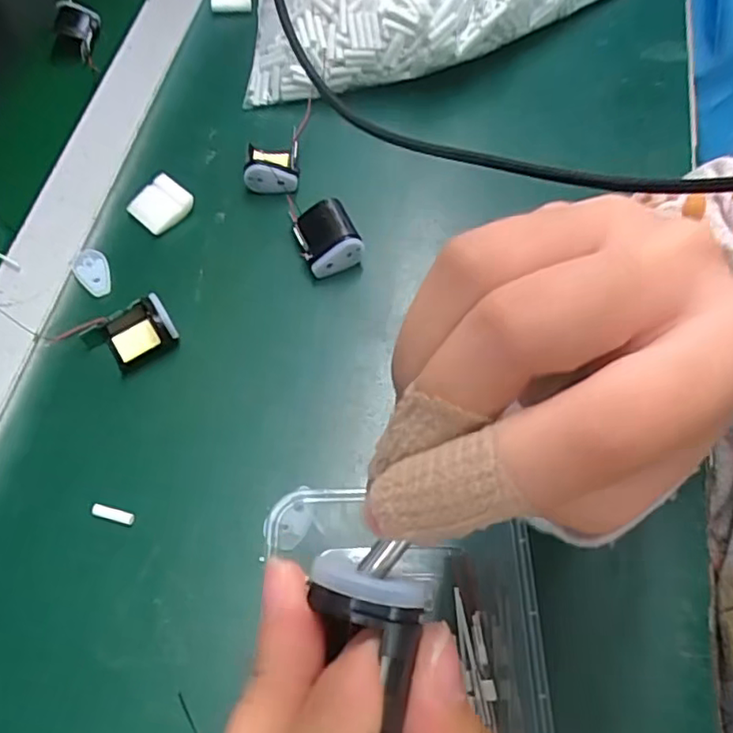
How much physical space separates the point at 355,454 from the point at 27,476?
18.5 cm

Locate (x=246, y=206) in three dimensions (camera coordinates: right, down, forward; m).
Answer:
(-0.085, -0.110, 0.422)

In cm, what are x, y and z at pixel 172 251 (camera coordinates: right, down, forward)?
(-13.0, -7.6, 40.2)

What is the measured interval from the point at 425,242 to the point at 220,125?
0.188 meters

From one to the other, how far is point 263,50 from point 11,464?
1.129ft

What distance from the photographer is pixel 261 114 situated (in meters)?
0.466

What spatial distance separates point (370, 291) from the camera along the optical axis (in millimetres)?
385

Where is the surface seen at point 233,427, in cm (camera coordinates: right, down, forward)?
(-7.8, 3.6, 34.4)

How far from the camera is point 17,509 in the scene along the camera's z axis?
1.040ft

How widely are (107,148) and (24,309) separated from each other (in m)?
0.139

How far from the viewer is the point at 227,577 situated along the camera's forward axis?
0.986ft

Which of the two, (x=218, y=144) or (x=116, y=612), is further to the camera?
(x=218, y=144)

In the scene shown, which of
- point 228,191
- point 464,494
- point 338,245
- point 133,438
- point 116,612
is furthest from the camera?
point 228,191

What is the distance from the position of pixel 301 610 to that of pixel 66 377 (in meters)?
0.309

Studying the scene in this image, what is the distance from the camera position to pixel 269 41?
1.496 ft

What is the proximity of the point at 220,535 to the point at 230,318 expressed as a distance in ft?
0.453

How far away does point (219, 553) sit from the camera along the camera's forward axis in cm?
30.7

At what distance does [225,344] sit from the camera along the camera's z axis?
36.9 centimetres

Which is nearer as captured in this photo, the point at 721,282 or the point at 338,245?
the point at 721,282

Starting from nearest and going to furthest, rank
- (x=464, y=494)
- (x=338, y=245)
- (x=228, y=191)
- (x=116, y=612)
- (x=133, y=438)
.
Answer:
(x=464, y=494)
(x=116, y=612)
(x=133, y=438)
(x=338, y=245)
(x=228, y=191)

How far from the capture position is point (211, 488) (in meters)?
0.325

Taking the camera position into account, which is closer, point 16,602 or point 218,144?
point 16,602

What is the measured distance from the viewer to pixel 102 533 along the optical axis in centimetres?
31.2
